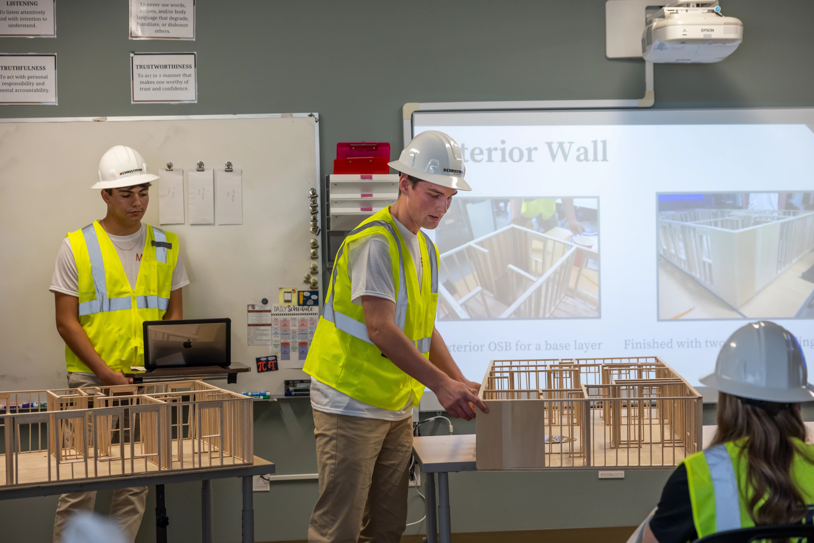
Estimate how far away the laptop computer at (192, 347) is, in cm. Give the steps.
Opposite edges: (143, 345), (230, 342)
Real size ≈ 37.2 cm
Size in pixels = √((230 − 143)² + (345 − 342)²) = 87 px
Focal length ≈ 660 px
Depth = focal length × real size ÷ size in pixels = 660 × 37.2 ÷ 87 = 282.2 cm
